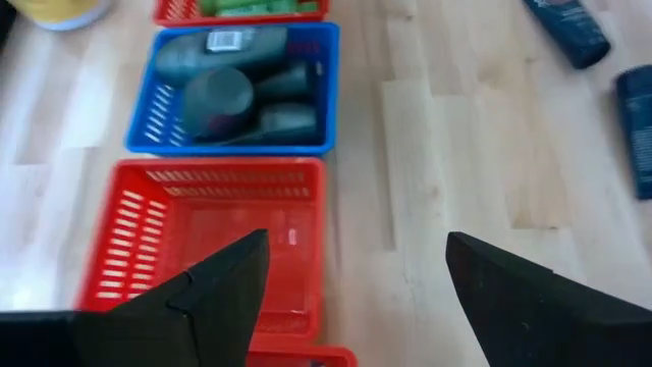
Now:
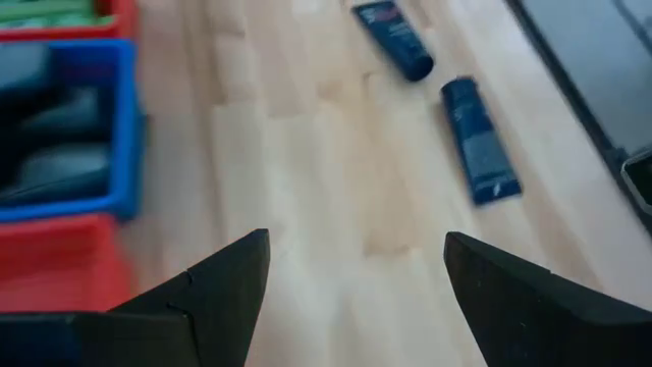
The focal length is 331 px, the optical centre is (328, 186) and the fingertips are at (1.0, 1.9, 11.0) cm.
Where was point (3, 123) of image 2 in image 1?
[247, 85]
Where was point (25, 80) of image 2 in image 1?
[271, 53]
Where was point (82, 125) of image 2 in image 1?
[295, 90]
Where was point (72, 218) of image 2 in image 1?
[297, 158]
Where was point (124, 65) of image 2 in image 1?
[333, 44]
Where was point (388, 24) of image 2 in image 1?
[561, 9]
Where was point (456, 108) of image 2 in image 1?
[633, 98]
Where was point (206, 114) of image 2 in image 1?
[377, 88]
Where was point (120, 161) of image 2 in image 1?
[330, 121]
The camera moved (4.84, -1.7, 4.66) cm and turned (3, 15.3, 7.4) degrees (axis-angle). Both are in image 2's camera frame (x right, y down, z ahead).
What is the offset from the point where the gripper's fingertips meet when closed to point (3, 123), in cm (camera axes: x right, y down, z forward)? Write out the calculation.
Match in image 1: (247, 85)
Lens distortion: small
With the camera's turn undone = (247, 85) rotated by (-3, -15.3, -7.4) degrees = (133, 112)
Disparity in x = 133 - 3 = 130 px
Pixels from centre = 133 - 328 = -195 px
Depth = (focal length * move right - pixels from centre * move ahead) / disparity = (331 * 4.84 - (-195) * 4.66) / 130 = (1602.04 - (-908.7)) / 130 = 2510.74 / 130 = 19.3 cm
Right of the camera ~ -19.2 cm
Down from the camera ~ -3.7 cm
From the fingertips = (right, down, depth) - fingertips = (-19.2, -3.7, 19.3) - (1.0, 1.9, 11.0) = (-20.2, -5.6, 8.3) cm
Between the fingers? no
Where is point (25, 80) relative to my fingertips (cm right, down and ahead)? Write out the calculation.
Match in image 1: (271, 53)
Lens distortion: small
With the camera's turn undone = (271, 53) rotated by (-3, -15.3, -7.4) degrees = (158, 76)
Disparity in x = 158 - 25 = 133 px
Pixels from centre = 158 - 328 = -170 px
Depth = (focal length * move right - pixels from centre * move ahead) / disparity = (331 * 4.84 - (-170) * 4.66) / 133 = (1602.04 - (-792.2)) / 133 = 2394.24 / 133 = 18.0 cm
Right of the camera ~ -16.7 cm
Down from the camera ~ -5.9 cm
From the fingertips = (right, down, depth) - fingertips = (-16.7, -5.9, 18.0) - (1.0, 1.9, 11.0) = (-17.7, -7.8, 7.0) cm
Between the fingers? no
